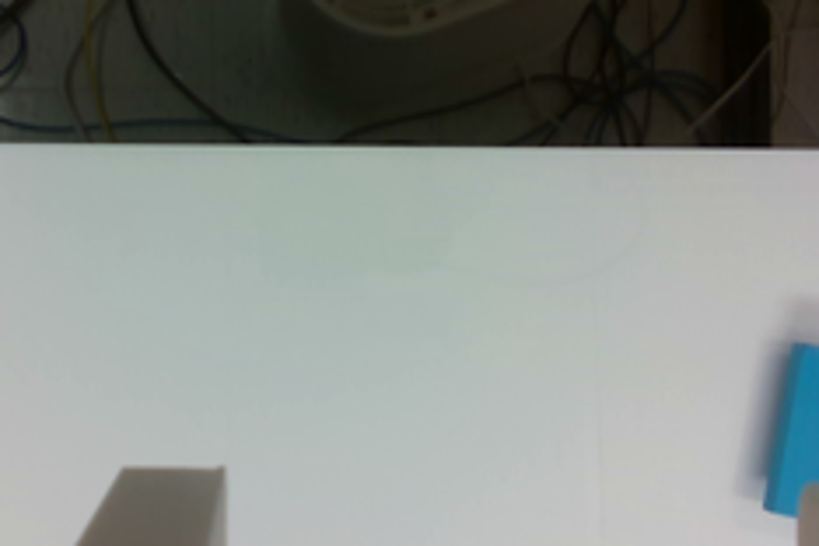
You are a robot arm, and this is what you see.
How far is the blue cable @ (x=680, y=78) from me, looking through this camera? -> 141.3 cm
